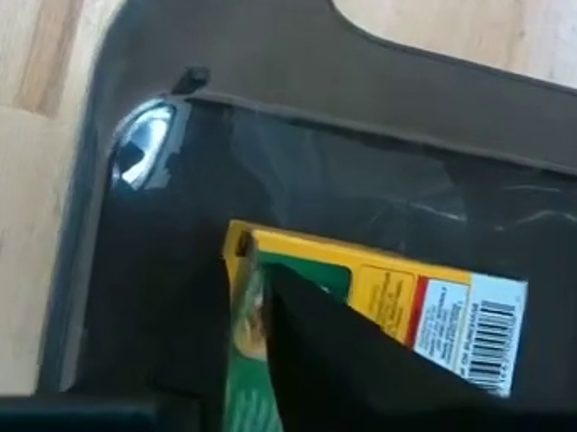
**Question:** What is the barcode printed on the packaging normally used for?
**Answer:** Scanning to identify a product

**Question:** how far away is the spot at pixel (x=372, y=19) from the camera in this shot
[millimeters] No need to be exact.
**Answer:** The camera is 193 mm from the spot at pixel (x=372, y=19).

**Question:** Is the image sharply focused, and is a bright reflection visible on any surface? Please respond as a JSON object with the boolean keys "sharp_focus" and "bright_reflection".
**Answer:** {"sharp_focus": false, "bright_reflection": true}

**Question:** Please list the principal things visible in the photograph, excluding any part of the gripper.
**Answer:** A box, a dark tray, and a wooden surface

